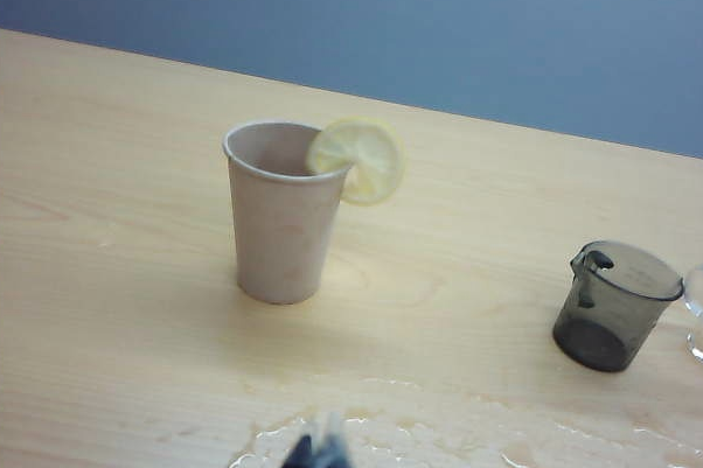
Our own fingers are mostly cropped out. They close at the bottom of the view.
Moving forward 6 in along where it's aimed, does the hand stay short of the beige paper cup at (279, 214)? yes
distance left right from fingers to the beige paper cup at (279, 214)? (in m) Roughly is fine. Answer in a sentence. Lining my fingers up with the beige paper cup at (279, 214) takes a sideways move of 0.04 m left.
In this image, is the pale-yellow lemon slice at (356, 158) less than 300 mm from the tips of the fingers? yes
